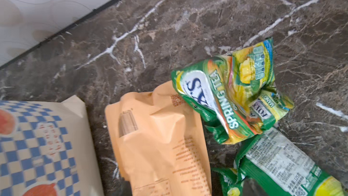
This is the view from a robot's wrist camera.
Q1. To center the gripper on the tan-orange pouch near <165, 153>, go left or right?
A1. Pretty sure it's left.

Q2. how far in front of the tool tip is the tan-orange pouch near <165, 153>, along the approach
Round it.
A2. 12 cm.

